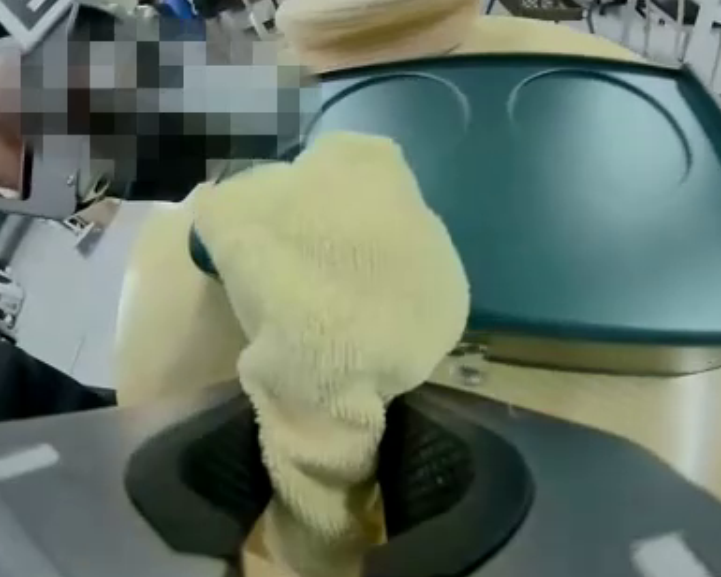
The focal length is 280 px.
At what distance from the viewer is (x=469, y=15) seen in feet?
0.66

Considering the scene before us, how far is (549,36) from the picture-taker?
21.4 cm

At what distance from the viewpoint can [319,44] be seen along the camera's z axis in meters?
0.22

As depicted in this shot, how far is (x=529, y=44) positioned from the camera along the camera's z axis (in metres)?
0.22

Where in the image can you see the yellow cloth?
[332,268]

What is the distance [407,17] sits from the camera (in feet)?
0.60

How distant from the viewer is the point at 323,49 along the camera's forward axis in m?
0.22

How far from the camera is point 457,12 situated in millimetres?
190

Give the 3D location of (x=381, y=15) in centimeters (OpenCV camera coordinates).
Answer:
(2.4, -23.5, 17.8)

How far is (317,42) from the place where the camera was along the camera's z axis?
214 millimetres
